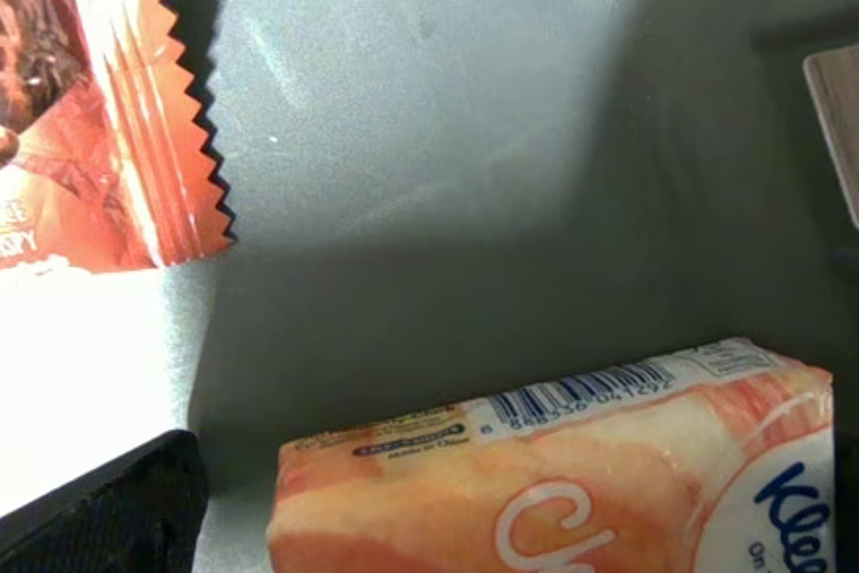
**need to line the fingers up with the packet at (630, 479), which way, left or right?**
right

